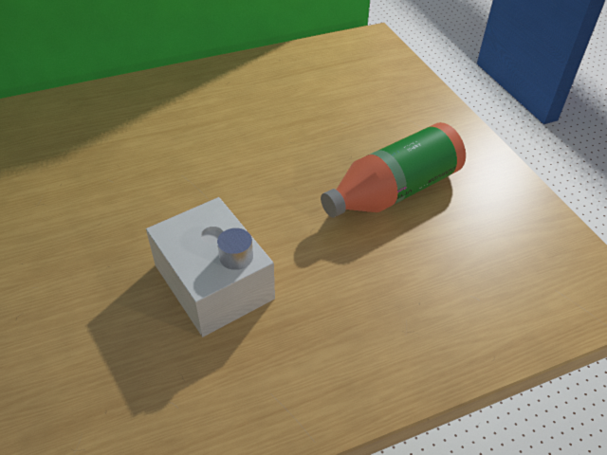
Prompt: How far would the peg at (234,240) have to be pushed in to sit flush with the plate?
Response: 24 millimetres.

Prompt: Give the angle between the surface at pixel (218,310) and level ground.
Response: 90°.

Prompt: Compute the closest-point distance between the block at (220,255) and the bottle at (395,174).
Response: 106 millimetres.

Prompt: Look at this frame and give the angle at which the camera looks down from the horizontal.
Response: 47°.

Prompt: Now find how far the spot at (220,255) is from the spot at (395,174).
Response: 227 millimetres.

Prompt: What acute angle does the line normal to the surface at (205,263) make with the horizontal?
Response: 90°.

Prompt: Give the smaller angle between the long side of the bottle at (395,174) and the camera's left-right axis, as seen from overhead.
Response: 35°.

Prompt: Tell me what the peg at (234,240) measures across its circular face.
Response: 33 millimetres.

